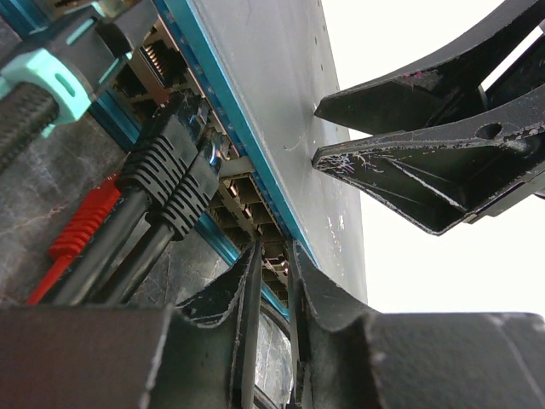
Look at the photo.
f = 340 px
The surface at (179,62) has a depth from the camera of 4 inches.
By my estimate, the surface at (480,276) is 28 inches from the camera.
From the lens, the surface at (311,39) is about 10 inches away.
The Euclidean distance from the surface at (289,93) to the surface at (469,99) measures 4 inches.
